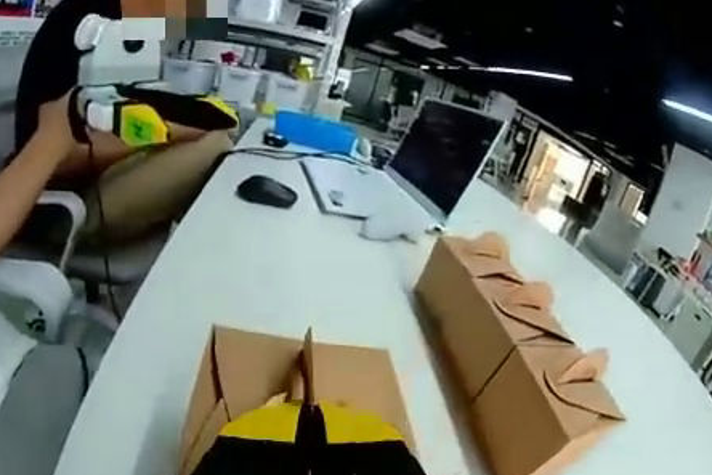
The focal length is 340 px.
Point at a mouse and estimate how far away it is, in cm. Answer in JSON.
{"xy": [260, 190], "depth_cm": 53.5}
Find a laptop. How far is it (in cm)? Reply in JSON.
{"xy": [445, 150], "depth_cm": 68.7}
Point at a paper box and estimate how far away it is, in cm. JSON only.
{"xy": [546, 406], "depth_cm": 16.9}
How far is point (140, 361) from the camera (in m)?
0.223
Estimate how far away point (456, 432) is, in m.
0.232
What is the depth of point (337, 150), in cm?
105.4
